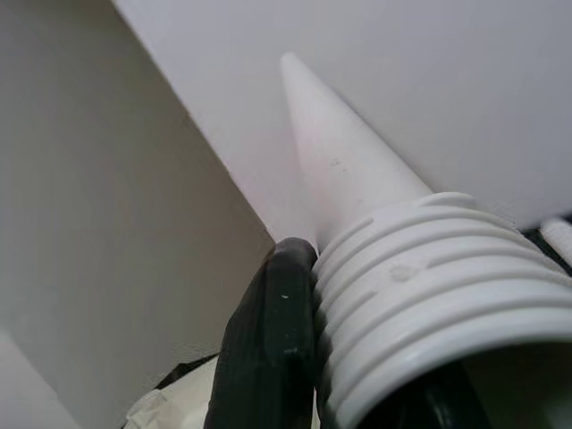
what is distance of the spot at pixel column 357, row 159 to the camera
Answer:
about 0.091 metres
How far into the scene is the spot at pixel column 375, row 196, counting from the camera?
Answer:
about 0.079 metres
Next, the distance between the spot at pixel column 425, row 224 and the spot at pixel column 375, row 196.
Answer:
about 0.017 metres
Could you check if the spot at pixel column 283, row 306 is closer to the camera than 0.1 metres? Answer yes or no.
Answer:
yes
